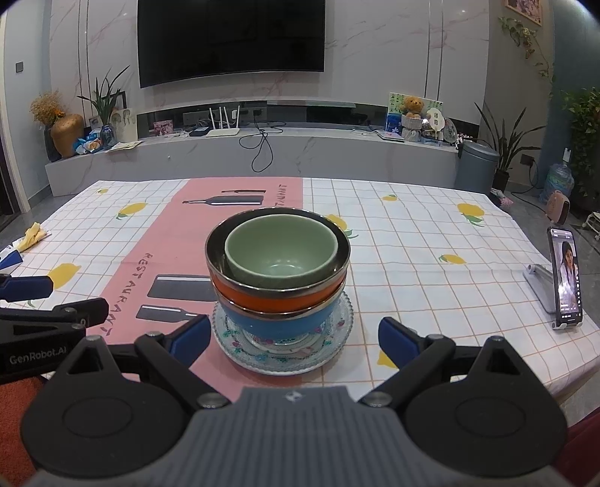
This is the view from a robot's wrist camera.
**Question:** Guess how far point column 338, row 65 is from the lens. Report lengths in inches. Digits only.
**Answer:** 55.7

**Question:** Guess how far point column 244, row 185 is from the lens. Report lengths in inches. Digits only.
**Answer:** 24.6

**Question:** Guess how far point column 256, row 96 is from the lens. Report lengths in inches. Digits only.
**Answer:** 61.2

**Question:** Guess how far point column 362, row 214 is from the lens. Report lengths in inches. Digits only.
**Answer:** 20.5

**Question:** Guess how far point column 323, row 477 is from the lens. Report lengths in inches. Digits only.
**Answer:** 1.3

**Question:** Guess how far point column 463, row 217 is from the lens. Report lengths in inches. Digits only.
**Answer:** 20.9

